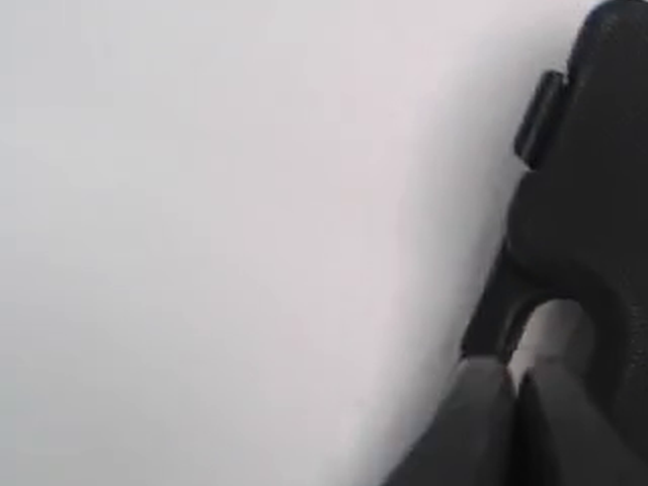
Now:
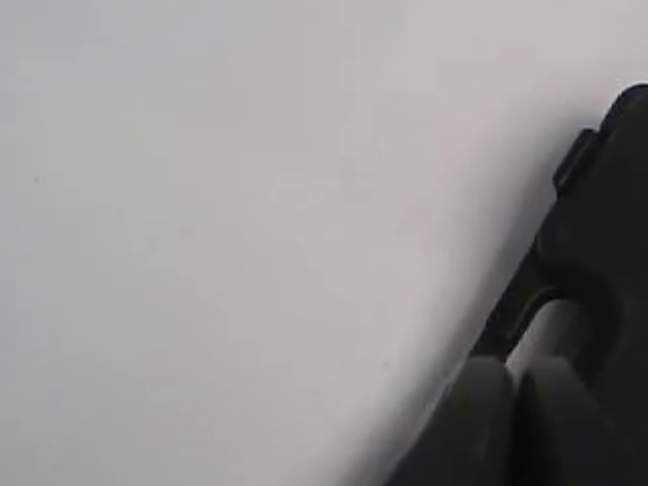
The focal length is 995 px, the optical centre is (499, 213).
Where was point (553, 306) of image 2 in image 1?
[549, 309]
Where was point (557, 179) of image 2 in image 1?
[520, 147]
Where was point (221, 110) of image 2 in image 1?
[110, 109]
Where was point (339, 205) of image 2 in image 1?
[268, 208]
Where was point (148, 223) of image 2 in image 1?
[46, 264]
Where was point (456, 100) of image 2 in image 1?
[393, 49]
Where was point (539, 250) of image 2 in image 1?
[506, 249]
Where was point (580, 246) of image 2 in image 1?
[558, 237]
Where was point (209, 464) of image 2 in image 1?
out of view
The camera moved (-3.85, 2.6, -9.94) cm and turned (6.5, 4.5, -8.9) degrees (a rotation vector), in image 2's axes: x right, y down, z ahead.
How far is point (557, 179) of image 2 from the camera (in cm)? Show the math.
In image 1: (520, 147)
Lens distortion: small
With the camera's turn undone = (520, 147) rotated by (-6.5, -4.5, 8.9) degrees = (443, 258)
Shift in x = 443 − 557 = -114 px
Pixels from centre = 443 − 499 = -56 px
Depth = (focal length × move right − pixels from centre × move ahead) / shift = (995 × (-3.85) − (-56) × (-9.94)) / (-114) = (-3830.75 − 556.64) / (-114) = -4387.39 / (-114) = 38.5 cm
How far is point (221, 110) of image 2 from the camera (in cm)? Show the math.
In image 1: (110, 109)
Lens distortion: small
With the camera's turn undone = (110, 109) rotated by (-6.5, -4.5, 8.9) degrees = (34, 154)
Shift in x = 34 − 221 = -187 px
Pixels from centre = 34 − 499 = -465 px
Depth = (focal length × move right − pixels from centre × move ahead) / shift = (995 × (-3.85) − (-465) × (-9.94)) / (-187) = (-3830.75 − 4622.1) / (-187) = -8452.85 / (-187) = 45.2 cm
